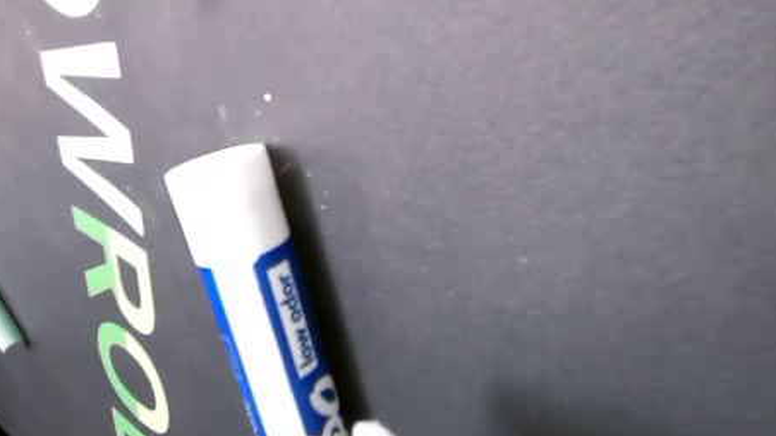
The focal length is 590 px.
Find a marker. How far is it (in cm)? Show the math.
Location: (224, 193)
Opposite edges: (237, 379), (325, 353)
Size in the image = √((325 − 237)² + (379 − 353)²) = 92 px
Actual size ≈ 1.6 cm
Distance = focal length × actual size / size in the image = 590 × 1.6 / 92 = 10.3 cm
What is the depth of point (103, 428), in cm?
22.0
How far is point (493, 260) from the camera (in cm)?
8.5
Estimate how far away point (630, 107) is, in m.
0.067
